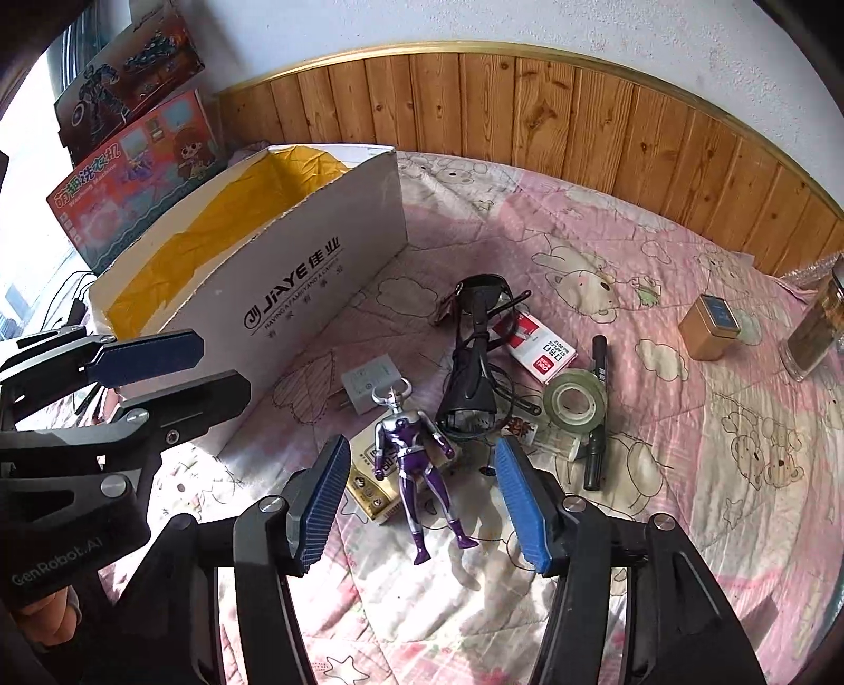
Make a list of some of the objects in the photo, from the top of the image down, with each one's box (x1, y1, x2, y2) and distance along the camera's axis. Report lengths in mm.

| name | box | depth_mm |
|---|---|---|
| white cardboard box | [90, 145, 407, 454] | 209 |
| black glasses | [436, 274, 542, 441] | 211 |
| red white small box | [493, 311, 577, 384] | 241 |
| black marker pen | [583, 335, 607, 491] | 202 |
| green tape roll | [543, 369, 607, 434] | 217 |
| purple silver action figure | [372, 378, 478, 565] | 190 |

